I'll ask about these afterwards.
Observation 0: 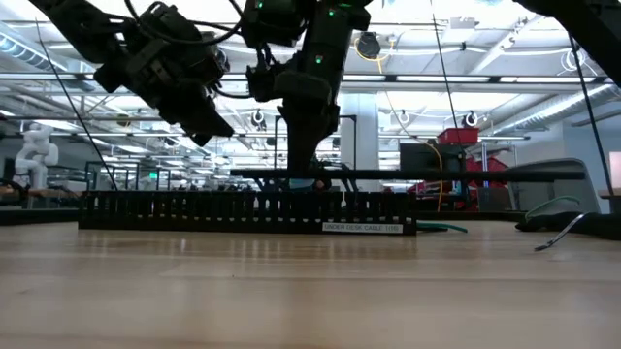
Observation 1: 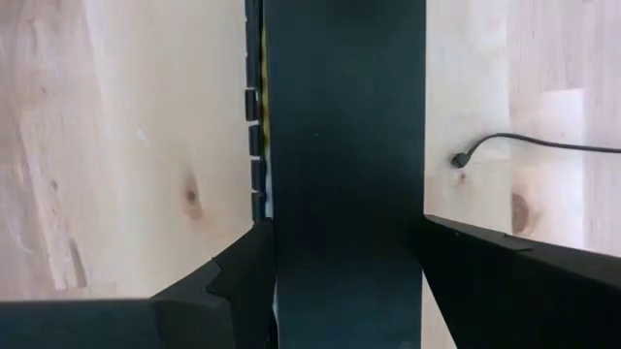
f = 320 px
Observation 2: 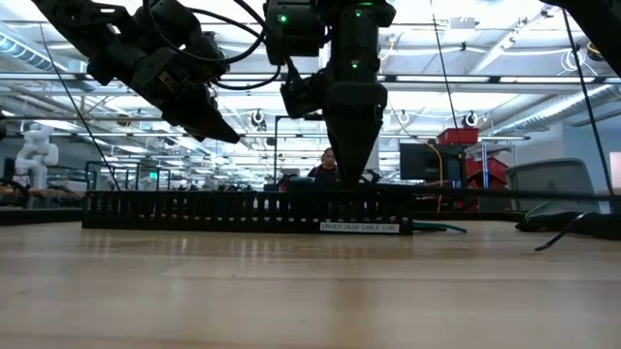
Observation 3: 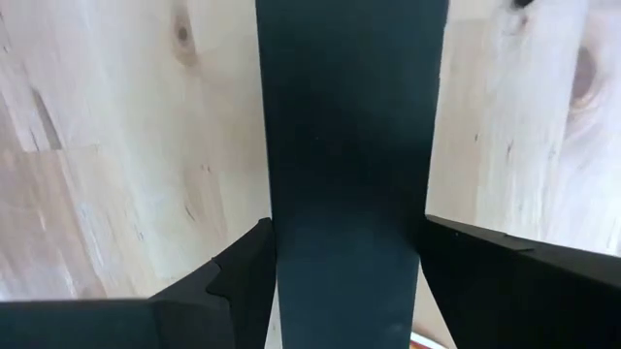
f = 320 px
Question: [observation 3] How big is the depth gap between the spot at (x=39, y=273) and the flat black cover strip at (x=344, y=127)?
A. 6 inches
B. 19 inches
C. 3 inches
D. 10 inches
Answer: C

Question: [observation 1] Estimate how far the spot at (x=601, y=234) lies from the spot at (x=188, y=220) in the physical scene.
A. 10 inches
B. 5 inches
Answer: A

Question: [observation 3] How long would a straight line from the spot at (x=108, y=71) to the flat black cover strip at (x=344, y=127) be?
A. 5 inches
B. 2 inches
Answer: A

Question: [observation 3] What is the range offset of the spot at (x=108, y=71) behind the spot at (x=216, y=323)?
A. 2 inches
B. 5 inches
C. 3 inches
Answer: C

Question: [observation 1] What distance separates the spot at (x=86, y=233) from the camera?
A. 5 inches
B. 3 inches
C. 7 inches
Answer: C

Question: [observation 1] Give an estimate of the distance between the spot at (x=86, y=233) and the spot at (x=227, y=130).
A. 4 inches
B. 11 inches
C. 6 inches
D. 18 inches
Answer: A

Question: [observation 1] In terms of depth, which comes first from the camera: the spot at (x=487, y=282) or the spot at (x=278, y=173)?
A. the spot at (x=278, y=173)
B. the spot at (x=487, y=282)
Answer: B

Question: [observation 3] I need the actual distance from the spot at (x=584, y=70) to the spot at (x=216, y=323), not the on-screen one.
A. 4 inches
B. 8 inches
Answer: B

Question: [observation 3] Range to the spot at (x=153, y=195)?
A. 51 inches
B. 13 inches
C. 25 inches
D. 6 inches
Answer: D

